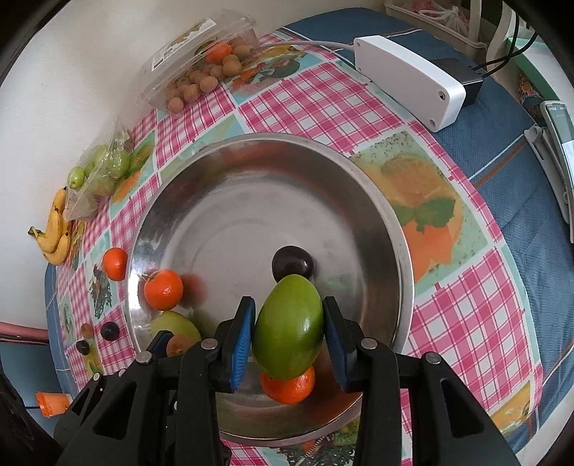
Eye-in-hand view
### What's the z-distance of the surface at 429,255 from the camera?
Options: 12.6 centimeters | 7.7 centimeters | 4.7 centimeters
12.6 centimeters

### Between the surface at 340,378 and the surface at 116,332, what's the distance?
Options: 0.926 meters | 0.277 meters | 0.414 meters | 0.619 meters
0.277 meters

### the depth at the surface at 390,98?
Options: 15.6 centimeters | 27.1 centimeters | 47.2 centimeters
15.6 centimeters

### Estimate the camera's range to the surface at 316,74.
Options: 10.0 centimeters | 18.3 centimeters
18.3 centimeters

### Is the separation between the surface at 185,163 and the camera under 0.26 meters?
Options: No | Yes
Yes

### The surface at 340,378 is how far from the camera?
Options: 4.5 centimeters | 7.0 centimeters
7.0 centimeters

